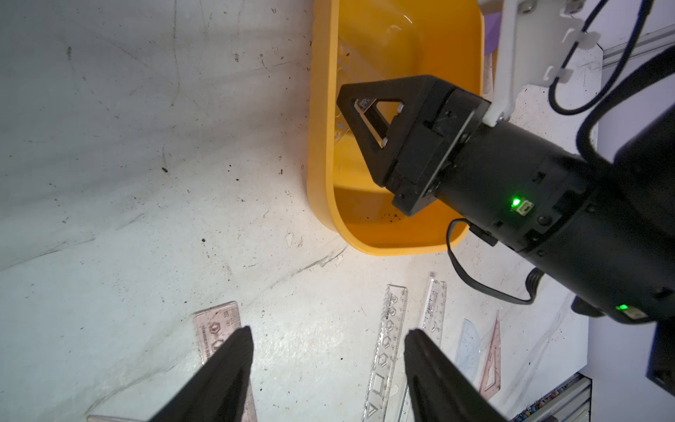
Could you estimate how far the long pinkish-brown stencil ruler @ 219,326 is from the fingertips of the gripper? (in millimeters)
127
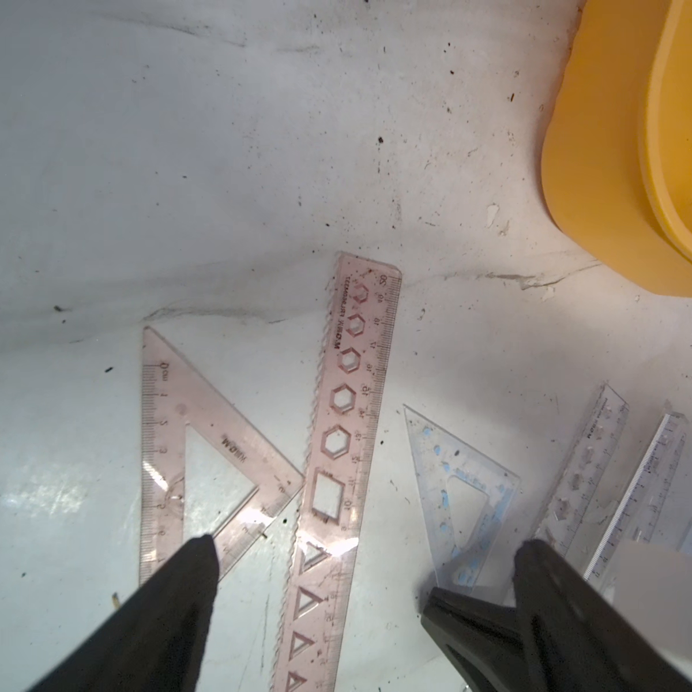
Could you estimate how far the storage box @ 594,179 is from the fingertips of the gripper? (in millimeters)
170
